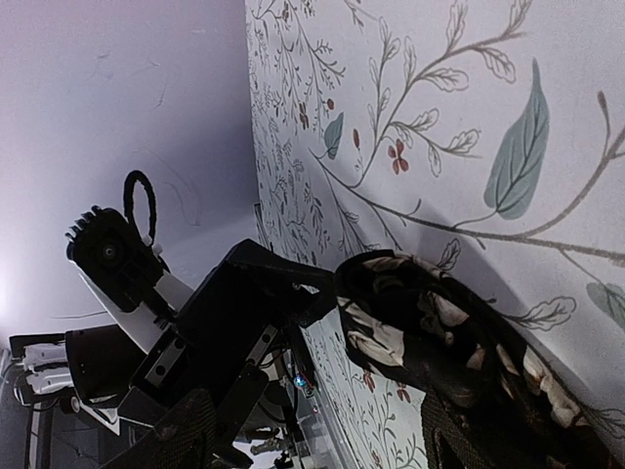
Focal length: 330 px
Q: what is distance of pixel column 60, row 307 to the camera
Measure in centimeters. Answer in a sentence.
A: Pixel column 60, row 307 appears at a camera distance of 55.3 cm.
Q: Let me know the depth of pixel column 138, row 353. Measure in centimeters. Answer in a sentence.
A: The range from the camera to pixel column 138, row 353 is 21.2 cm.
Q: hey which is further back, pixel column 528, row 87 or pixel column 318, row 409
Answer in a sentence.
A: Looking at pixel column 528, row 87 and pixel column 318, row 409, the one further back is pixel column 318, row 409.
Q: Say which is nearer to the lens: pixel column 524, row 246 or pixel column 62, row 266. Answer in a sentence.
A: From the camera's viewpoint, the closer of pixel column 524, row 246 and pixel column 62, row 266 is pixel column 524, row 246.
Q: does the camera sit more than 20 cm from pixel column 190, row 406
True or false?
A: false
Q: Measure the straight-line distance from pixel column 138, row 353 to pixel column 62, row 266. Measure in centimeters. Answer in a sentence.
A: From pixel column 138, row 353 to pixel column 62, row 266 it is 46.1 cm.
